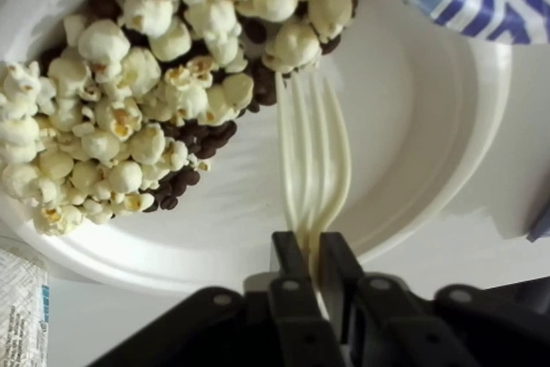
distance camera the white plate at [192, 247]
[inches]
11.2
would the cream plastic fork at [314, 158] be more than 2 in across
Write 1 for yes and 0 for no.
0
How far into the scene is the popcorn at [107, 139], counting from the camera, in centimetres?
18.1
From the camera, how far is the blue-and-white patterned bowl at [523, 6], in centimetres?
14.8
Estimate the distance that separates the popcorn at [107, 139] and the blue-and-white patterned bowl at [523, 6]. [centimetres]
14.3
